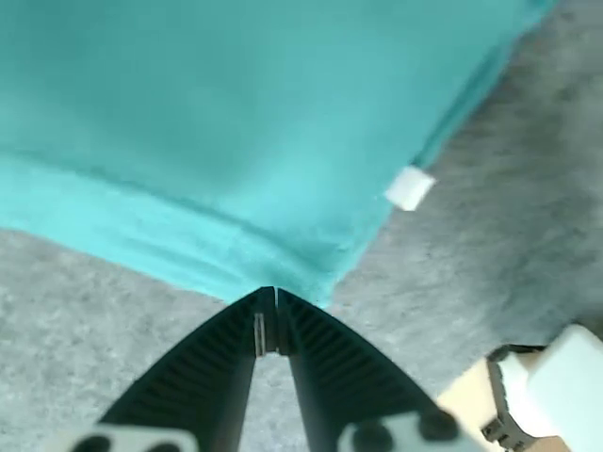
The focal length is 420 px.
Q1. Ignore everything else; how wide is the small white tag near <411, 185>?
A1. 1.4 centimeters

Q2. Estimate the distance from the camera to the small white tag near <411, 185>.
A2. 16.5 centimeters

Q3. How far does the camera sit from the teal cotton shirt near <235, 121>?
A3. 14.9 centimeters

